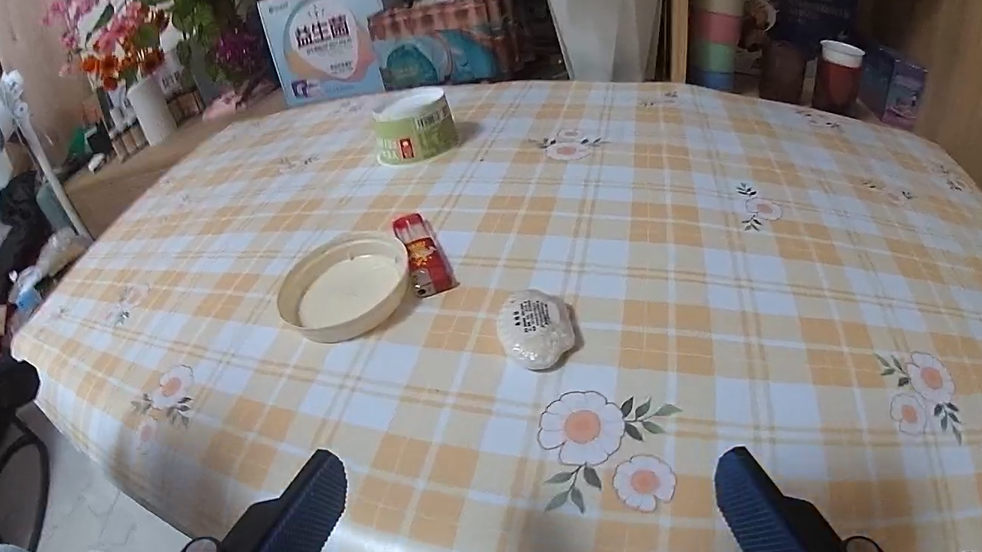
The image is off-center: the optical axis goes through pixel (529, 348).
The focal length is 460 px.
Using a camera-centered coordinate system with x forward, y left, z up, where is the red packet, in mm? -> (289, 70, 47)
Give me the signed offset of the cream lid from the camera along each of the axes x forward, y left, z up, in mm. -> (290, 125, 25)
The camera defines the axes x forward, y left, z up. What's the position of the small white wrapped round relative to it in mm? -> (233, -2, -1)
